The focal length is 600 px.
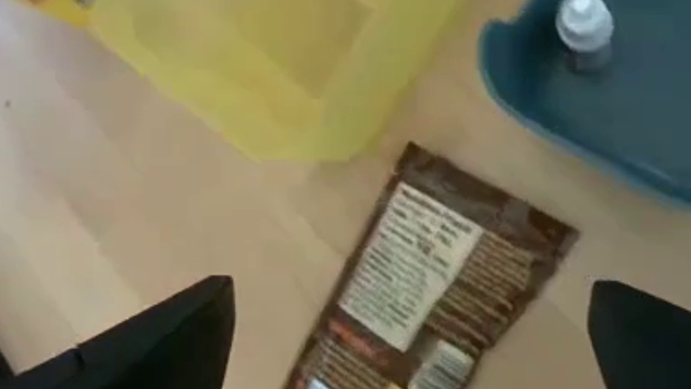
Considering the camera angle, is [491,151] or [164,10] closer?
[491,151]

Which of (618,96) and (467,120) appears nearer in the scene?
(618,96)

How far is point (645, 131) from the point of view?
0.729 ft

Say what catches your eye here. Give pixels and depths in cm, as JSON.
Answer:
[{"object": "small white-capped bottle", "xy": [583, 21], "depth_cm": 19.6}, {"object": "brown packet", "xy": [425, 314], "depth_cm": 24.6}]

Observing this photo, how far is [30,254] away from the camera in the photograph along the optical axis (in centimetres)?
35.7

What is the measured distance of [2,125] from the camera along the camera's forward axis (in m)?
0.379

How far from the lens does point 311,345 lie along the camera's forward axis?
0.269 metres

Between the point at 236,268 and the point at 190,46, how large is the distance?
122 millimetres

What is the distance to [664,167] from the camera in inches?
8.58

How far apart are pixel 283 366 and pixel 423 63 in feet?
0.503

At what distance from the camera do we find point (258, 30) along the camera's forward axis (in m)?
0.303

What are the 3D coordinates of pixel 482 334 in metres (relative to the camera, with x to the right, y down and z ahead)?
(0.055, 0.057, 0.240)

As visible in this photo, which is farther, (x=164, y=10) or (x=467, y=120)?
(x=164, y=10)

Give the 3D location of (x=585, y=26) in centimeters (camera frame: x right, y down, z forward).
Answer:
(8.0, -5.6, 19.7)

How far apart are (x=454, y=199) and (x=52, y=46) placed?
0.887 ft

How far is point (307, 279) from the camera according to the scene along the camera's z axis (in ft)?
0.910

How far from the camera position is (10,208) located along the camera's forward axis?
0.369 meters

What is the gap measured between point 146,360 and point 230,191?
23.1 cm
